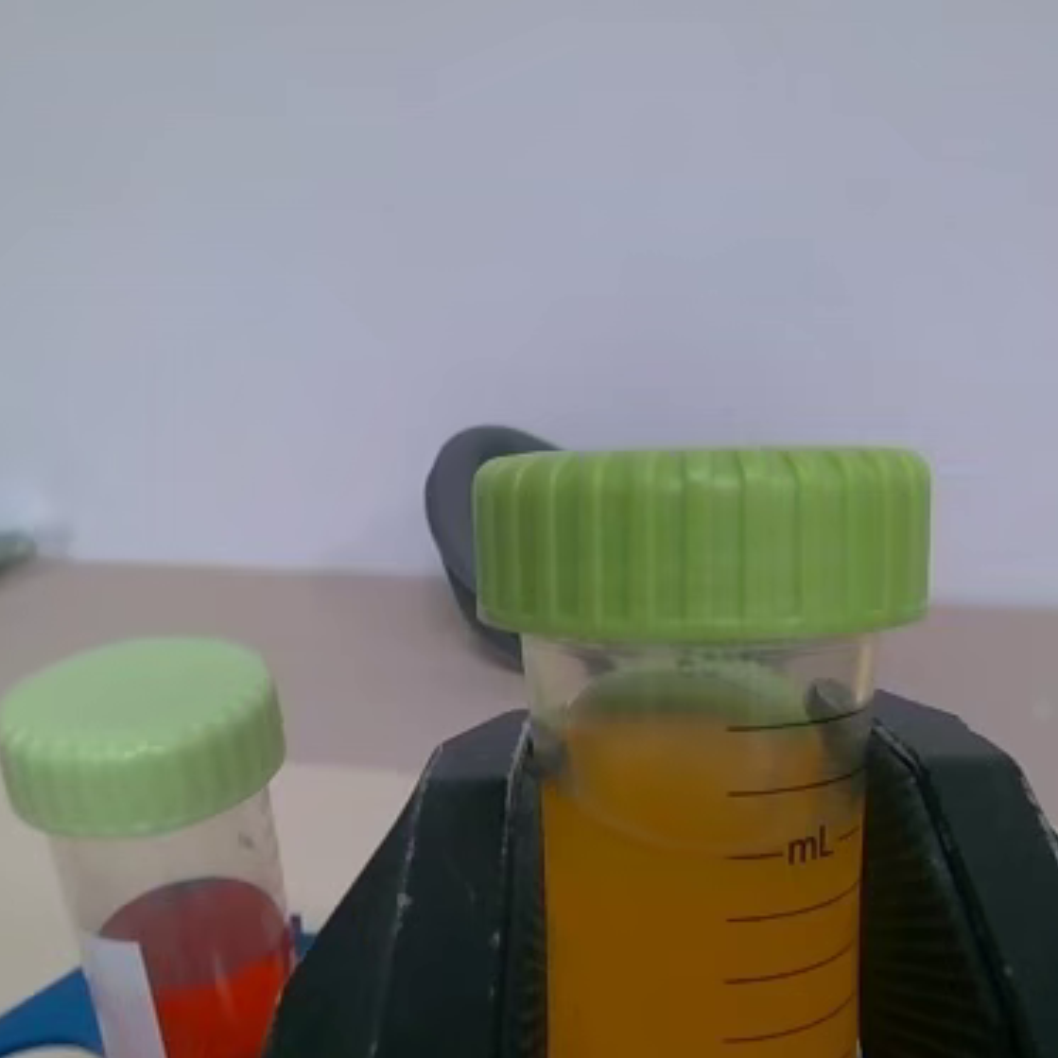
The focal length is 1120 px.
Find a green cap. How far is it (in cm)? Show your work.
Position in the image: (140, 736)
Edges: (0, 763), (279, 712)
Size in the image = sqrt((279 - 0)^2 + (763 - 712)^2) = 284 px
Physical size: about 3.5 cm
Depth = focal length * physical size / size in the image = 1120 * 3.5 / 284 = 13.8 cm
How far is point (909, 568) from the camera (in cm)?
7.8
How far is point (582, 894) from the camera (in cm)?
8.2
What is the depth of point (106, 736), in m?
0.135
